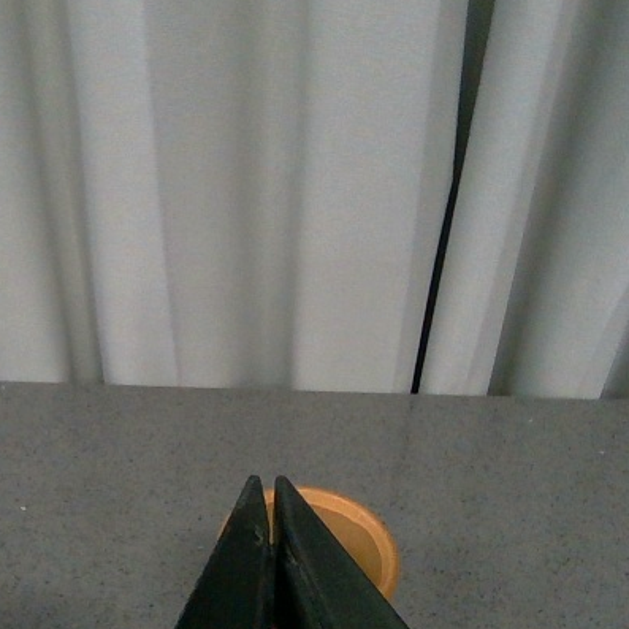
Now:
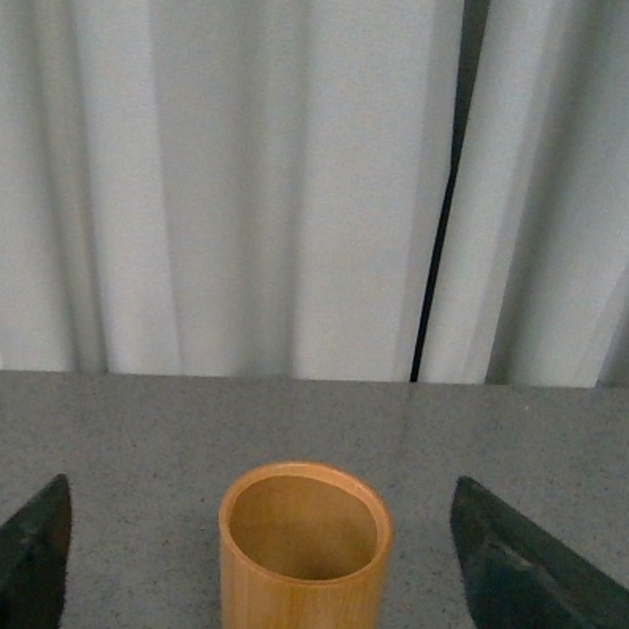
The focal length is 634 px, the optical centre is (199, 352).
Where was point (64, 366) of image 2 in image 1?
[58, 377]
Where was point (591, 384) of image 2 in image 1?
[596, 395]
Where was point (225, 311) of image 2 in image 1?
[223, 321]
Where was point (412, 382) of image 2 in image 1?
[413, 394]
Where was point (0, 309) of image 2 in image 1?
out of view
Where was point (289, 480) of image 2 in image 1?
hidden
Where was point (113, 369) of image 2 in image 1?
[108, 380]
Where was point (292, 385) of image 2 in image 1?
[291, 397]
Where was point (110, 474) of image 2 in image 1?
[105, 491]
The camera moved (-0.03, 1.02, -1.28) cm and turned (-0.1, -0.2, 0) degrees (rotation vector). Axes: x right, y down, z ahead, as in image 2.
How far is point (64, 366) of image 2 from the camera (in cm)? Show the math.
Same point in image 1: (58, 377)
Lens distortion: small
Without the rotation = (58, 377) rotated by (0.1, 0.2, 0) degrees = (60, 376)
Shift in y = 376 - 366 = 10 px
Pixels from centre = 376 - 352 = 24 px
Depth = (focal length · move down - pixels from centre · move ahead) / shift = (634 · 1.02 - 24 · (-1.28)) / 10 = (646.68 - (-30.72)) / 10 = 677.4 / 10 = 67.7 cm
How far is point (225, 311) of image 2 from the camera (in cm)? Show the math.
Same point in image 1: (223, 321)
Lens distortion: small
Without the rotation = (223, 321) rotated by (0.1, 0.2, 0) degrees = (225, 320)
Shift in y = 320 - 311 = 9 px, too small to triangulate
Depth ≈ 62.5 cm
